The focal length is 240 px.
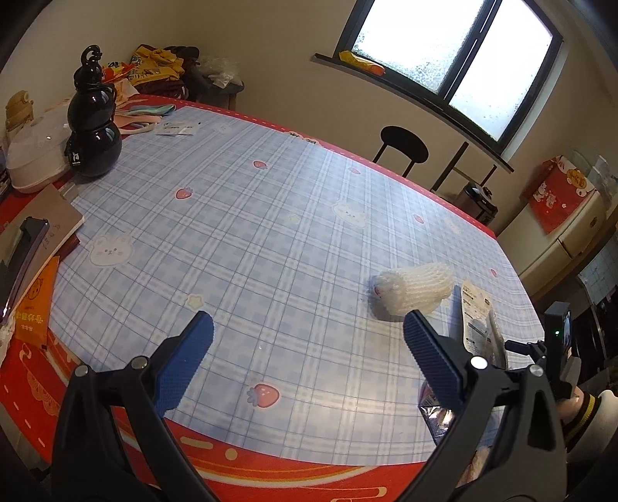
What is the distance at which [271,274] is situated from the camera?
11.17 inches

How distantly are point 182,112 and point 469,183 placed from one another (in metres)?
1.516

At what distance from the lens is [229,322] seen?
22.8cm

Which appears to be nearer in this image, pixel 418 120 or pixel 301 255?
pixel 301 255

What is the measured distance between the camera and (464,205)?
1210 mm

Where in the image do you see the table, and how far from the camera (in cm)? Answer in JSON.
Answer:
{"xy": [270, 239], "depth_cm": 31.8}

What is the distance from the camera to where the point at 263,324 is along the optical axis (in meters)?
0.241

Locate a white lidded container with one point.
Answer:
(33,154)

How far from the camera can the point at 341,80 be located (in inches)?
40.45

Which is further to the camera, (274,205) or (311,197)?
(311,197)

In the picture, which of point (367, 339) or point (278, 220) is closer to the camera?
point (367, 339)

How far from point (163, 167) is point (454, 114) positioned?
1.619 meters

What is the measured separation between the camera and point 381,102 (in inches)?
43.35

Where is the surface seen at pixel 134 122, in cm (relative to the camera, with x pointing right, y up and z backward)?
(-41.6, 29.6, -39.2)

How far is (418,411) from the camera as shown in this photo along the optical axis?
0.218 m

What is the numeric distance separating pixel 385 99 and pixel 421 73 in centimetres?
35.1

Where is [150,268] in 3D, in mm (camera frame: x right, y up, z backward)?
(-184, -24, -230)

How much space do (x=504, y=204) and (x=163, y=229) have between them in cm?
220.6

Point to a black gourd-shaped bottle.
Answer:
(90, 128)

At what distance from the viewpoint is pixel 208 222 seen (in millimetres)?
301
